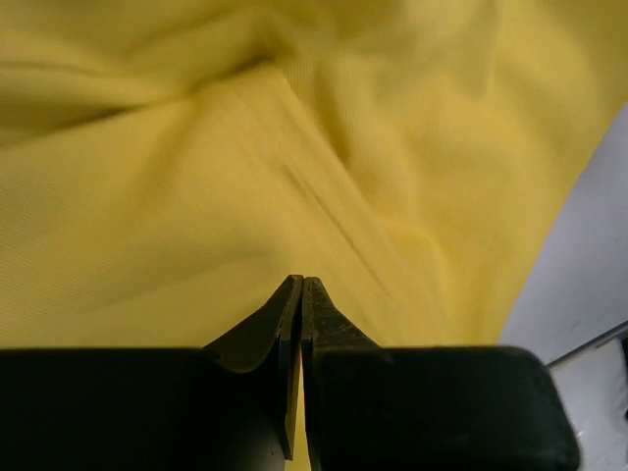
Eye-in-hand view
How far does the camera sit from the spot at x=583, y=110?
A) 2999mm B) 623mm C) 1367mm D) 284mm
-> D
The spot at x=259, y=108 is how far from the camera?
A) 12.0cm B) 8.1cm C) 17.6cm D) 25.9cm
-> C
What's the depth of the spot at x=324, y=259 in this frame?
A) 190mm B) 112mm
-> A
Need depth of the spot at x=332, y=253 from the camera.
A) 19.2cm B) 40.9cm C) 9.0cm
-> A
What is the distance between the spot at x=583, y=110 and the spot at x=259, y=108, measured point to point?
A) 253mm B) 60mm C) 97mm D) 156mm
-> A
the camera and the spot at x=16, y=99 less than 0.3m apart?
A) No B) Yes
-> B
